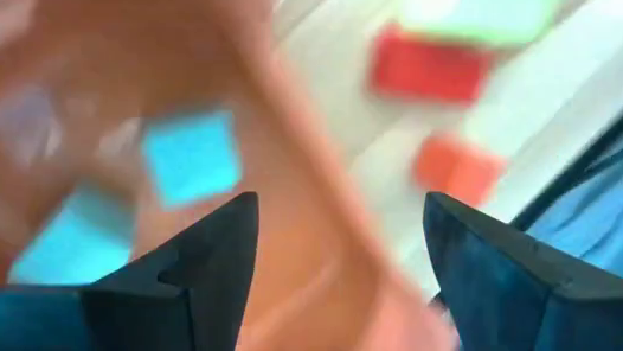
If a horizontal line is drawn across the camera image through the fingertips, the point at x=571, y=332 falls below it.
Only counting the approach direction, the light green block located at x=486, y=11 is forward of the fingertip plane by 9 cm.
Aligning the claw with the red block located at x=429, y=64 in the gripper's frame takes 5 cm right and 3 cm up.
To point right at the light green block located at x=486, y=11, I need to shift 7 cm right and 5 cm up.
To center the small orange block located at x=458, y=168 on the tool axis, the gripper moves 7 cm right and 3 cm down.
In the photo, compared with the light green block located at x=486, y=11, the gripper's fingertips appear lower.
